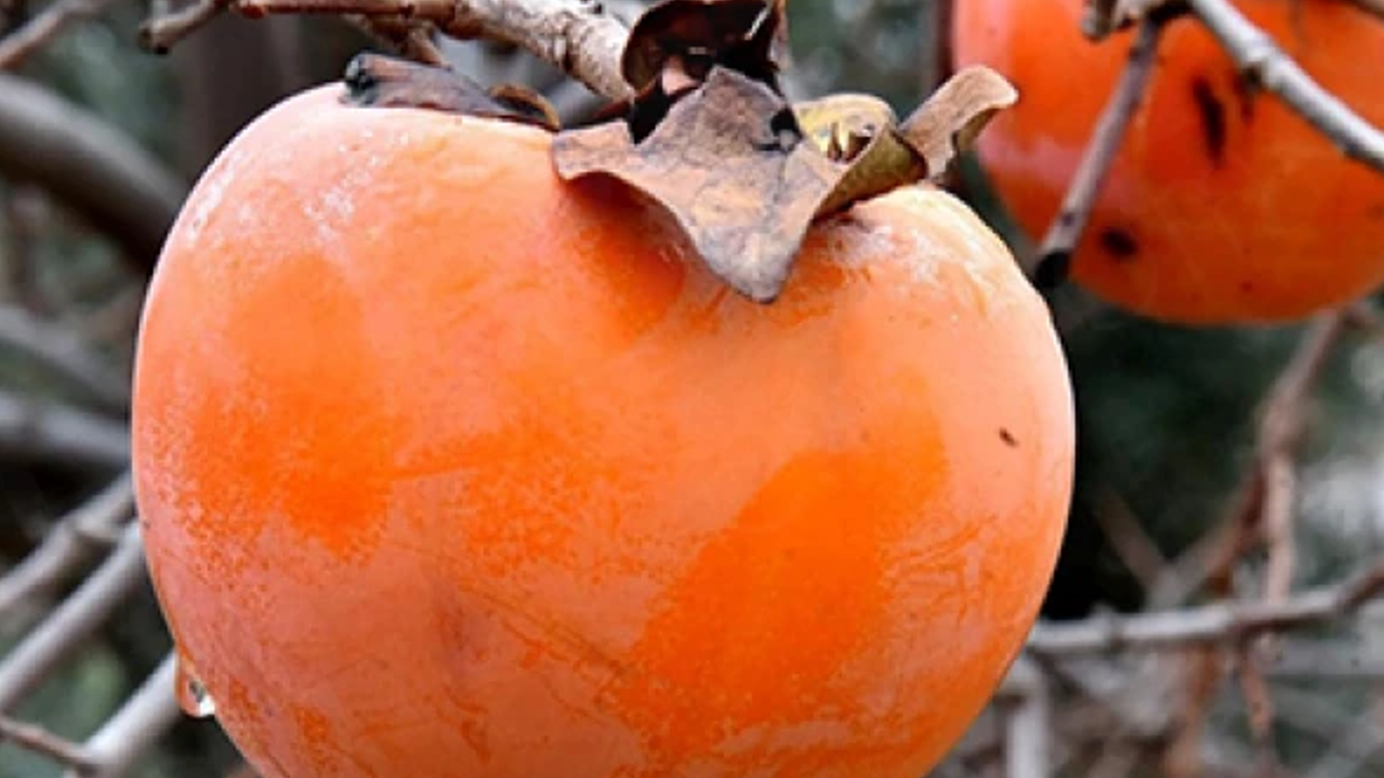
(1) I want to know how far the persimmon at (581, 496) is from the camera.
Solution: 24.9 centimeters
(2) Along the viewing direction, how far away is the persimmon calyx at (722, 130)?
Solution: 24.5 centimeters
